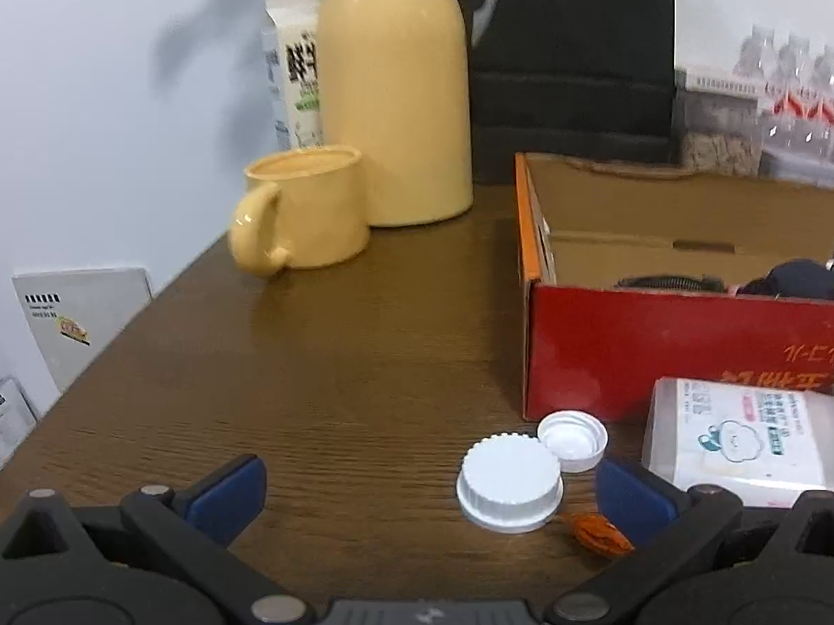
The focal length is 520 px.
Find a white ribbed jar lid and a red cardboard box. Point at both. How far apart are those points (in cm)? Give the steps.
White ribbed jar lid: pixel (510, 479), depth ≈ 18.4 cm
Red cardboard box: pixel (598, 345), depth ≈ 20.0 cm
Gap across the image ≈ 6.2 cm
Depth gap = 20.0 - 18.4 = 1.6 cm
Distance = sqrt(gap across the image^2 + depth gap^2) = sqrt(6.2^2 + 1.6^2) = 6.4 cm
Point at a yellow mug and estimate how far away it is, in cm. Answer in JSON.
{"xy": [302, 216], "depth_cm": 36.7}
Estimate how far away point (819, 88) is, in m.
0.504
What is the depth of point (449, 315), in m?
0.320
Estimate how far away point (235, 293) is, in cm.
36.5
